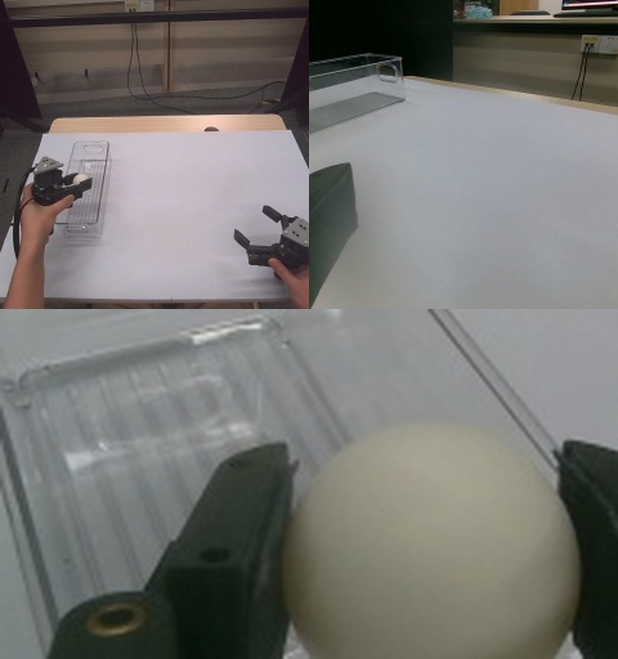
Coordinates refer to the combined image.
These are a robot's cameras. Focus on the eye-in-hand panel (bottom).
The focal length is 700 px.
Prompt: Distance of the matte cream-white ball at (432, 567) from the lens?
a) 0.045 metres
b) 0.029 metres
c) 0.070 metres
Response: c

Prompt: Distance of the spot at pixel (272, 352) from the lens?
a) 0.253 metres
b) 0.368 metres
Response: a

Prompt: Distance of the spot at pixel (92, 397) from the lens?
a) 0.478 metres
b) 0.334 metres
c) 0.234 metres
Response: c

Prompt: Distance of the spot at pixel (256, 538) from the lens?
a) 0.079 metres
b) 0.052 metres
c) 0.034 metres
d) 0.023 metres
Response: a

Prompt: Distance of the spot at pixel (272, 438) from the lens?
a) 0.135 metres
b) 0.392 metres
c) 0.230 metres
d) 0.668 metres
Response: c

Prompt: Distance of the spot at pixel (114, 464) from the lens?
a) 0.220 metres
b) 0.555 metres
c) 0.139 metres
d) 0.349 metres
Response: a

